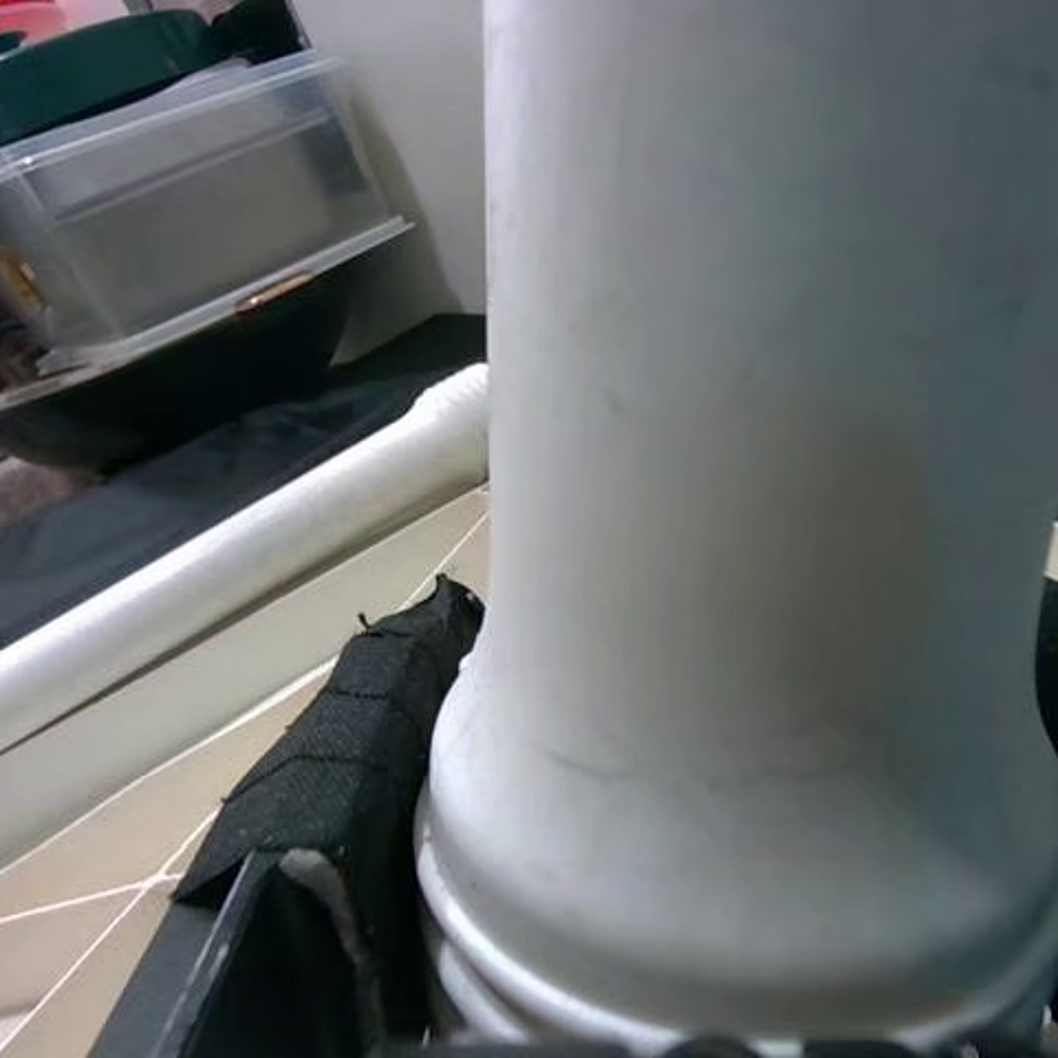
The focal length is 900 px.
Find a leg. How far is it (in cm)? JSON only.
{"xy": [770, 444], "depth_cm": 5.9}
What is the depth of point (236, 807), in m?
0.064
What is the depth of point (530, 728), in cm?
6.0
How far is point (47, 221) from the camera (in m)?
0.620
